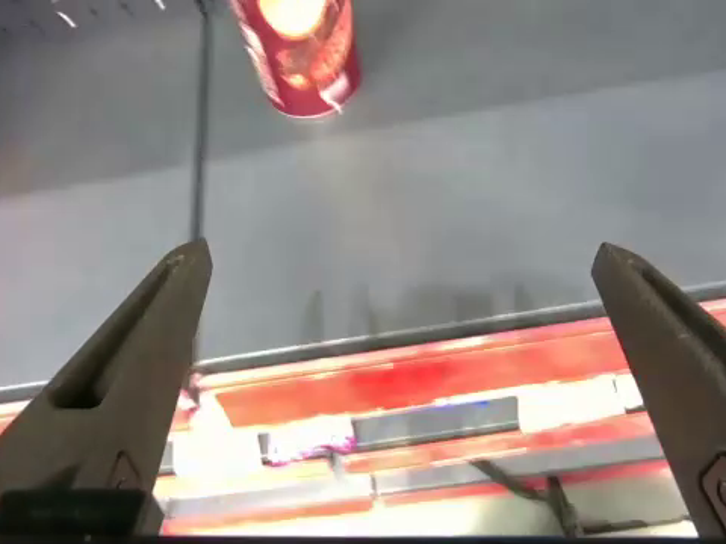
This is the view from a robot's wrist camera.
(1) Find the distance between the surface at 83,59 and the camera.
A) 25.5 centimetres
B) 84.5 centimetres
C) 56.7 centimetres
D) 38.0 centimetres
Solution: D
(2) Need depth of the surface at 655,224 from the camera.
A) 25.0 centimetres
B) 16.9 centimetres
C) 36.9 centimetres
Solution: A
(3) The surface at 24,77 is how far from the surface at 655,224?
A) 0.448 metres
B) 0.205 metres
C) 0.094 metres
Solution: A
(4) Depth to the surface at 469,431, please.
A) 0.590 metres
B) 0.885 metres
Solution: A
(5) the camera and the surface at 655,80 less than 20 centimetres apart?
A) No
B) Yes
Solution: A
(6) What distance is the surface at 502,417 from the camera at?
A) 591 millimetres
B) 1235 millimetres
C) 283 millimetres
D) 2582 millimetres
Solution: A
